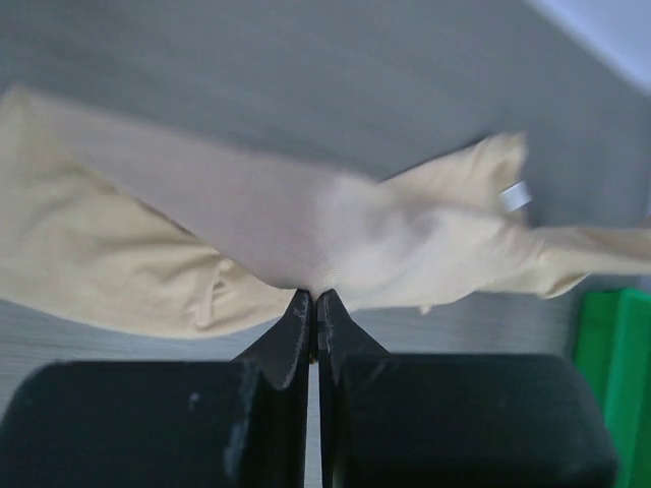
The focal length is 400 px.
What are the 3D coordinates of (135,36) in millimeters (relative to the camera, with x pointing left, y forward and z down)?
(160, 331, -176)

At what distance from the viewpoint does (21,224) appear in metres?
0.297

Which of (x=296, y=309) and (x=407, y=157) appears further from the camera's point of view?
(x=407, y=157)

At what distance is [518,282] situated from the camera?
1.718 ft

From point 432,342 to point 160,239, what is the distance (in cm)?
33.2

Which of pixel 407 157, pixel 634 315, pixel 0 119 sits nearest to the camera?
pixel 0 119

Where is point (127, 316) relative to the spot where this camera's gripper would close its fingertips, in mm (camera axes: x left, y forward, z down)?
(163, 182, 41)

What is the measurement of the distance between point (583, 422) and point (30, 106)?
382mm

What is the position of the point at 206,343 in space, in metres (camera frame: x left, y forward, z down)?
(0.109, 0.362, 0.088)

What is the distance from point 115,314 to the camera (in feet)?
1.072

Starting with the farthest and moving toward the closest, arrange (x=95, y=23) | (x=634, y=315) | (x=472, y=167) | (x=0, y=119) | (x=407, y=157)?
(x=634, y=315), (x=472, y=167), (x=407, y=157), (x=95, y=23), (x=0, y=119)

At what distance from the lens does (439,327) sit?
1.610 ft

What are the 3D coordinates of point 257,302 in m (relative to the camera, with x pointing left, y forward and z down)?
(0.066, 0.383, 0.054)

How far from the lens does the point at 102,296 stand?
322mm

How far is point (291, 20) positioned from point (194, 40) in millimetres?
101

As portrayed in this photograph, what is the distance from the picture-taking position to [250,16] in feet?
1.232

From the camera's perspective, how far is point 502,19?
536 mm

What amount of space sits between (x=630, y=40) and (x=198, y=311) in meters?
0.748

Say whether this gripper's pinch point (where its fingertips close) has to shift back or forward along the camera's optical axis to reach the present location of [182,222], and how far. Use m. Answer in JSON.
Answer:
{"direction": "forward", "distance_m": 0.197}

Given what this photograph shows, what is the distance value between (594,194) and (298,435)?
738 millimetres

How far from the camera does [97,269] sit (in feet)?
1.051

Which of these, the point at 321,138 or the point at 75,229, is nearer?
the point at 75,229

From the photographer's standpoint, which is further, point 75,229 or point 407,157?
point 407,157

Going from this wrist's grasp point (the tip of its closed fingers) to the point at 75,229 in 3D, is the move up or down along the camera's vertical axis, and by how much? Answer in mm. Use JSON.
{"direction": "up", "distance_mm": 32}

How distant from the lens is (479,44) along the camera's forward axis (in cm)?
51.5

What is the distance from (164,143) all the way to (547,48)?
0.562 meters

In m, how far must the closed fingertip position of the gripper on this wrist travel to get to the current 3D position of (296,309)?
0.034
